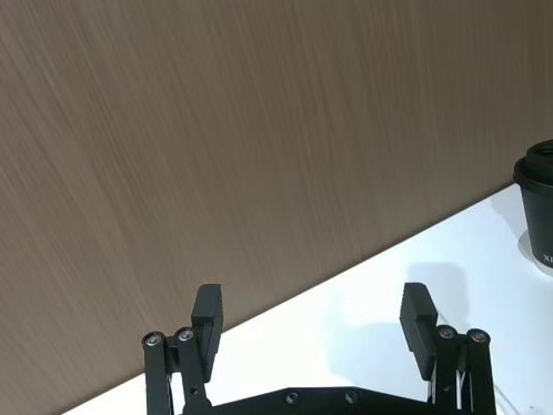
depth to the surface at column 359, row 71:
41.5 centimeters
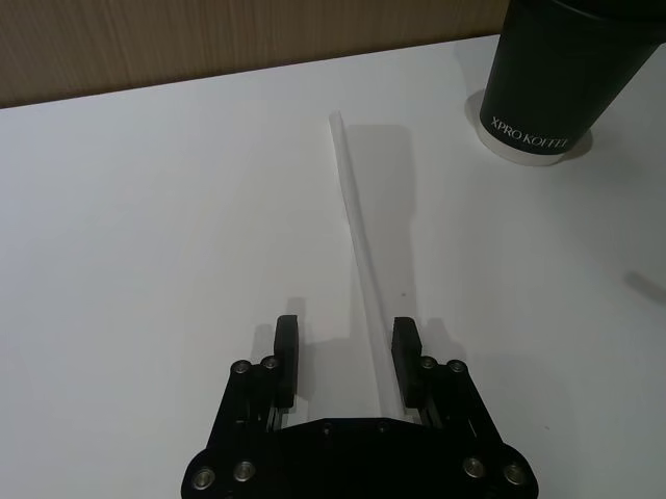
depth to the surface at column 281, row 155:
24.9 centimeters
